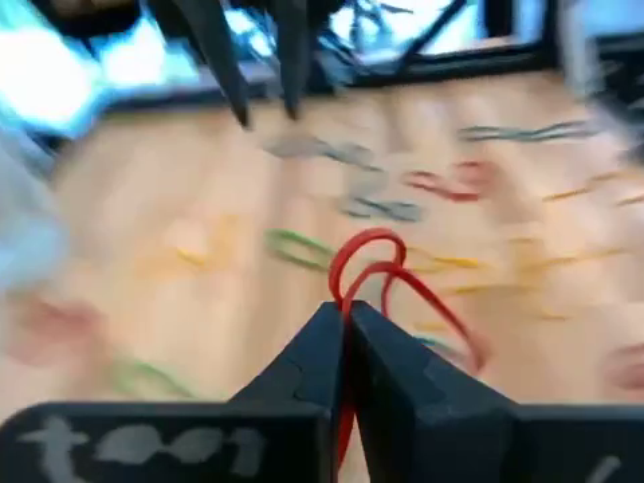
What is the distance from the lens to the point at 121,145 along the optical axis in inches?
24.46

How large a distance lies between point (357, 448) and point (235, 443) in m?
0.24

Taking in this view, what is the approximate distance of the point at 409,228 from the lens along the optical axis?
16.13 inches

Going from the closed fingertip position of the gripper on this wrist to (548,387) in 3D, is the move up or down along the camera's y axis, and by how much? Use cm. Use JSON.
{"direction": "down", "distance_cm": 7.1}

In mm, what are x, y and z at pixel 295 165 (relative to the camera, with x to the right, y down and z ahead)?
(-32, -91, 525)

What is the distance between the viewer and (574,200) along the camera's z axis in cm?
42.0

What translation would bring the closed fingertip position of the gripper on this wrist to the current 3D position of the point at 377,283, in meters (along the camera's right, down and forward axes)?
(0.038, 0.014, 0.246)

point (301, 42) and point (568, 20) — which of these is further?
point (568, 20)

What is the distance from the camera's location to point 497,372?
0.28 metres

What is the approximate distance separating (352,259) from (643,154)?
34.4cm

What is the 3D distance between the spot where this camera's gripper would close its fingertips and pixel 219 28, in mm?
118

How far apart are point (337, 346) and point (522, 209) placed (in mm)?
388

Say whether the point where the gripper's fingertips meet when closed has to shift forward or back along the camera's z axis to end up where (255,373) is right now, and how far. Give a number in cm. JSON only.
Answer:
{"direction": "forward", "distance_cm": 19.0}

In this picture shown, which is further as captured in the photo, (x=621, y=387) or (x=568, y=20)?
(x=568, y=20)

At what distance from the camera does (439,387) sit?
6.5 centimetres

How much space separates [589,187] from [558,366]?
233 mm

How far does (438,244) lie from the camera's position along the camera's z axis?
0.39 meters

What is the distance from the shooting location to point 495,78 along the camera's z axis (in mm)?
688

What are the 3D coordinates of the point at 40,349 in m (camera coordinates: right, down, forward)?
(-0.222, 0.085, 0.333)

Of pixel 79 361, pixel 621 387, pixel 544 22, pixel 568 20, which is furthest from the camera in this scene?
pixel 544 22

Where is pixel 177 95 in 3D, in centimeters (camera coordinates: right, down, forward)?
(-24.4, -24.5, 72.6)

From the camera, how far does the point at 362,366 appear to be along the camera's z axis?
3.41 inches

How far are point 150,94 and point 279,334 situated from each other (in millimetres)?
586

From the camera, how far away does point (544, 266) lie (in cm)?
35.4

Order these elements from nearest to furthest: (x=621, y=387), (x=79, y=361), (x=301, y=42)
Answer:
(x=301, y=42), (x=621, y=387), (x=79, y=361)

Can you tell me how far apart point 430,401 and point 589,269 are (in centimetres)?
34.9
